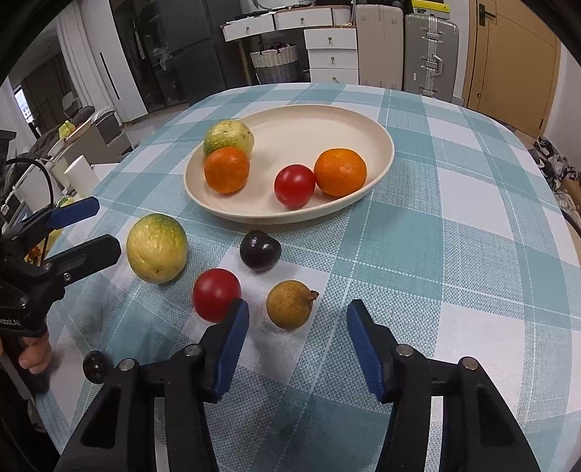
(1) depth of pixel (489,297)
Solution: 0.109 m
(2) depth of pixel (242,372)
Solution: 0.111 m
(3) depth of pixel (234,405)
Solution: 0.099 m
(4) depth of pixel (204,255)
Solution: 0.167 m
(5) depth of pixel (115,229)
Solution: 0.213 m
